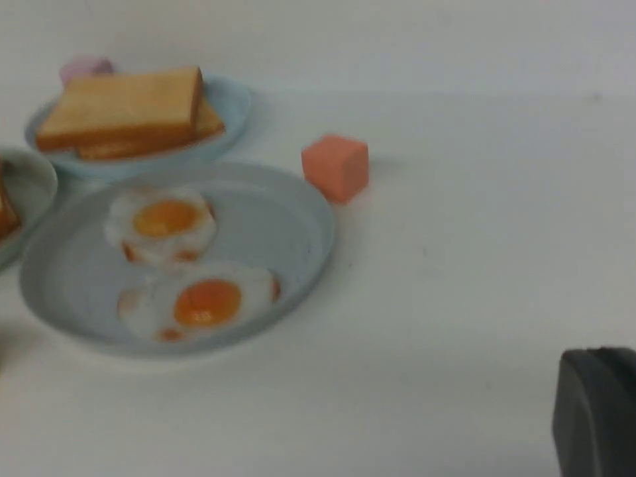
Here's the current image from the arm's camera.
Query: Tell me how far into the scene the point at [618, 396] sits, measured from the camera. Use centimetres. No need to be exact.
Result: 9 centimetres.
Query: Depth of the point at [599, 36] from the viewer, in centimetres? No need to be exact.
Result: Somewhere near 50 centimetres.
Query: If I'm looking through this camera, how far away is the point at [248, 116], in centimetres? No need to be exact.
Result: It's about 52 centimetres away.
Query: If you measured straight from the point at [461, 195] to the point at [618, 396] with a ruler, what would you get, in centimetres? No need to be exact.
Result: Approximately 35 centimetres.
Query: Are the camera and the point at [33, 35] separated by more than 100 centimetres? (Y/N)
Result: N
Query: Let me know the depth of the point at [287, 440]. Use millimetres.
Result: About 275 millimetres from the camera.
